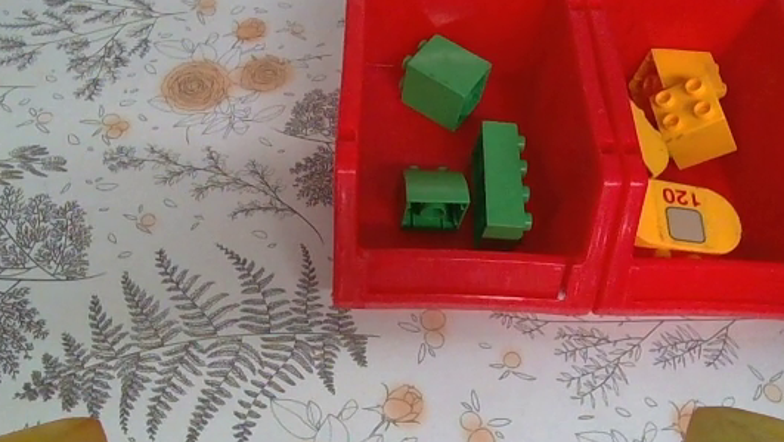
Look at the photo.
Question: If the two objects switched spots, which would shift left in the camera's view, the yellow lego at <690, 116> or the green lego at <443, 82>? Format: JSON
Answer: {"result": "the yellow lego"}

Question: Sweeping the yellow lego at <690, 116> closer to the green lego at <443, 82>: fingers go on which side of the yellow lego at <690, 116>, left or right, in the camera view? Format: JSON
Answer: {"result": "right"}

